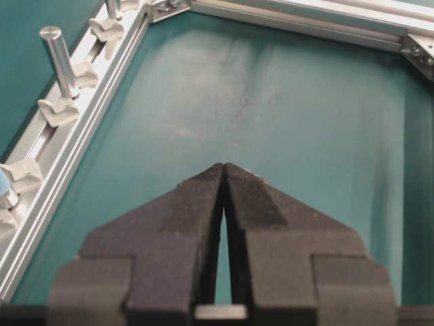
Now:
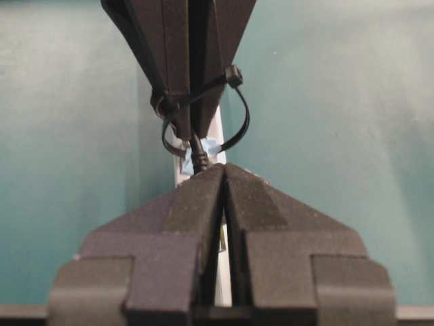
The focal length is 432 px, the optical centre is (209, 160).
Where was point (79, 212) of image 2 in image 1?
hidden
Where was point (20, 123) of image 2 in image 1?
[294, 160]
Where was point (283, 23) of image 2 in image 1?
out of view
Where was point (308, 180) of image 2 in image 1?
out of view
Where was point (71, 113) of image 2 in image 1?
[341, 165]
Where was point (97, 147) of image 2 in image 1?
[364, 204]
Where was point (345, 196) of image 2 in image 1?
out of view
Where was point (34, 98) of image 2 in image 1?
[308, 141]
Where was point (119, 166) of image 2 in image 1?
[384, 229]
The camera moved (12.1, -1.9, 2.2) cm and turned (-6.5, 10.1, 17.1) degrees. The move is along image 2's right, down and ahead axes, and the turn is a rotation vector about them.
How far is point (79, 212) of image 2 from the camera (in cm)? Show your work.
Same point in image 1: hidden, so can't triangulate
Depth by eye ≈ 25.3 cm
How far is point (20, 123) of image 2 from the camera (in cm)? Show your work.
Same point in image 1: (294, 160)
Lens distortion: small
Corrected for the turn = (294, 160) rotated by (6.5, -10.1, -17.1) degrees = (207, 98)
Disparity in x = 207 - 20 = 187 px
Pixels from centre = 207 - 209 = -2 px
Depth = (focal length × move right - pixels from centre × move ahead) / disparity = (432 × 12.1 - (-2) × 2.2) / 187 = (5227.2 - (-4.4)) / 187 = 5231.6 / 187 = 28.0 cm
